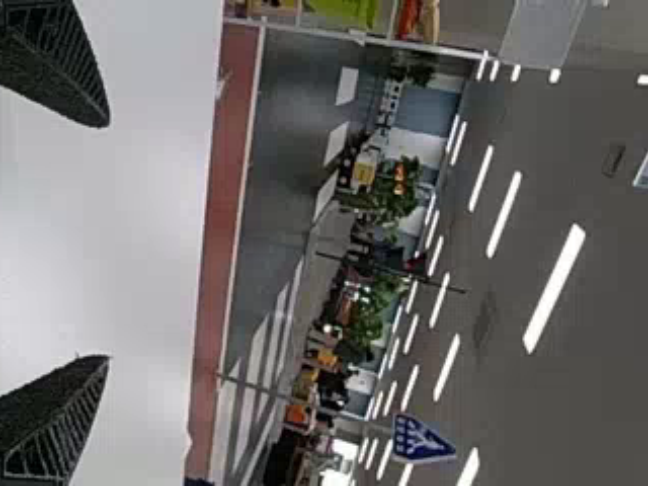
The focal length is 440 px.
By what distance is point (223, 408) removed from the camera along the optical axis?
4.200m

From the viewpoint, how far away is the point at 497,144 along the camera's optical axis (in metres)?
7.988

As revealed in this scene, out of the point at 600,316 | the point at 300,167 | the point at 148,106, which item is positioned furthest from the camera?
the point at 300,167

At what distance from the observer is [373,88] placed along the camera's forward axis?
9943 millimetres

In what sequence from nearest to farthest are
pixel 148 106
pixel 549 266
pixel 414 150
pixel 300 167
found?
pixel 148 106 < pixel 549 266 < pixel 300 167 < pixel 414 150

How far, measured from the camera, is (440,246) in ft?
35.431

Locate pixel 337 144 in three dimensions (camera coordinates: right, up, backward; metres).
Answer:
(0.201, 1.660, -7.449)

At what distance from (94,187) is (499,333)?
18.681 feet

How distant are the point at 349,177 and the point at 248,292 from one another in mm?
5384

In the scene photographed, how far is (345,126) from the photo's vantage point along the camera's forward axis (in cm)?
774.0

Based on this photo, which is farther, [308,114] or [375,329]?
[375,329]

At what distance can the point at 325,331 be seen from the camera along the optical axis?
9.980 metres

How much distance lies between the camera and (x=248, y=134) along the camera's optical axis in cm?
308.5

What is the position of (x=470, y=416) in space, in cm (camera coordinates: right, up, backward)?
(181.6, -216.6, -564.0)

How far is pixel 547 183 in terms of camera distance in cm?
512.1

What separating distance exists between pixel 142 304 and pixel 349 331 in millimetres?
10544

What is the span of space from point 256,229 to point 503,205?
4.217m

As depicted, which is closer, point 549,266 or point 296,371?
point 549,266

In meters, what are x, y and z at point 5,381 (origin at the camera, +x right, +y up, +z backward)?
(-0.217, -0.095, -0.278)

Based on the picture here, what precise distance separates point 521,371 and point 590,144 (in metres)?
2.260

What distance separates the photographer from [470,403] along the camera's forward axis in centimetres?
575.5

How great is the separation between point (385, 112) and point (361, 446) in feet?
28.144

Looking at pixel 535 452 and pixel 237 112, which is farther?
pixel 535 452
